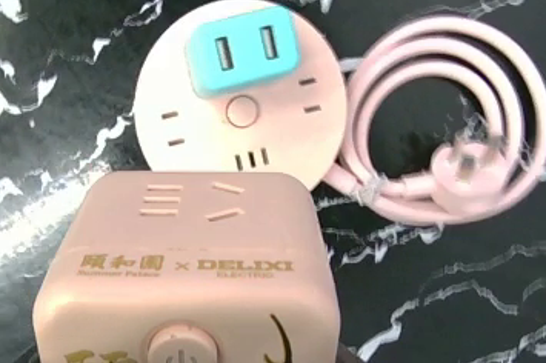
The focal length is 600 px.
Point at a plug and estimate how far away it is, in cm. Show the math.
Location: (237, 53)
Opposite edges: (233, 15), (250, 85)
Span in the image = sqrt((250 - 233)^2 + (85 - 15)^2) = 72 px
Real span ≈ 2.7 cm
Depth = focal length * real span / span in the image = 600 * 2.7 / 72 = 22.5 cm
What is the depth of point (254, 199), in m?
0.134
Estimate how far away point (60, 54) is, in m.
0.299
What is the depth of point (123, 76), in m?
0.303
